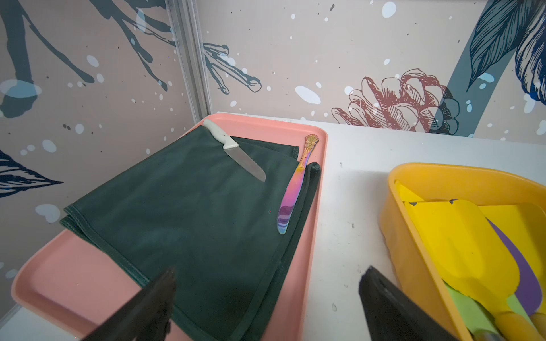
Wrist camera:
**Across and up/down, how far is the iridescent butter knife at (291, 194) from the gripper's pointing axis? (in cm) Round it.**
The in-plane displacement from the gripper axis to the iridescent butter knife at (291, 194) amounts to 3 centimeters to the right and 6 centimeters down.

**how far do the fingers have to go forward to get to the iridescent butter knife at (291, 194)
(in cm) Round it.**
16 centimeters along the approach axis.

